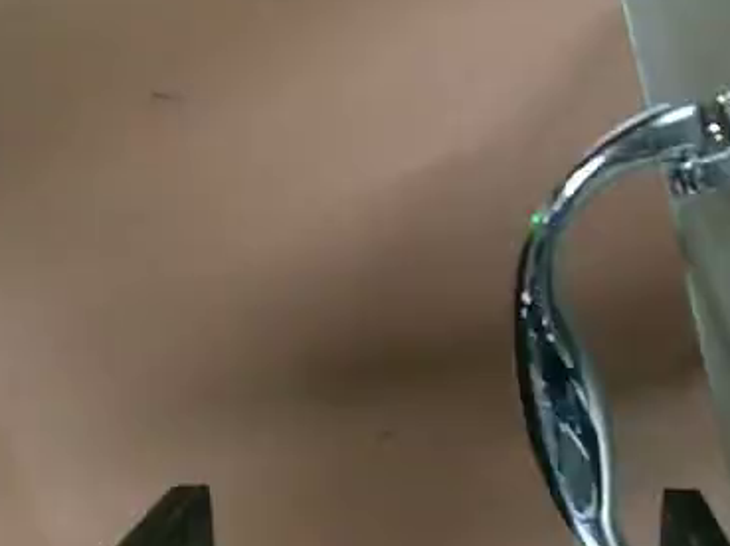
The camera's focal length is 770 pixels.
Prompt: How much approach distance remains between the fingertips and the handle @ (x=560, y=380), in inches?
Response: 0.7 inches.

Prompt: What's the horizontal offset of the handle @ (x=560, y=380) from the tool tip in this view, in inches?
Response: 1.0 inches to the right.

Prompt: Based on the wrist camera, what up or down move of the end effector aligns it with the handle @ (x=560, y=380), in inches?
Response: 0.8 inches up.

